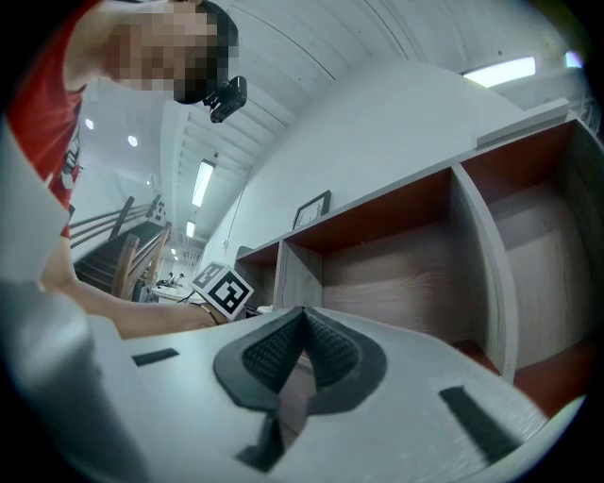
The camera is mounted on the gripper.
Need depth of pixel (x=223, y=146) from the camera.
Approximately 66.5 in.
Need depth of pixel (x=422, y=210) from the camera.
Approximately 7.2 in.
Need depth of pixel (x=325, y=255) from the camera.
Approximately 14.5 in.
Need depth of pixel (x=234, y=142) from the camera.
Approximately 65.0 in.
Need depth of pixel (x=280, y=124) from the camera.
Approximately 56.3 in.
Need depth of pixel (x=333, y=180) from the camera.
Approximately 18.6 in.
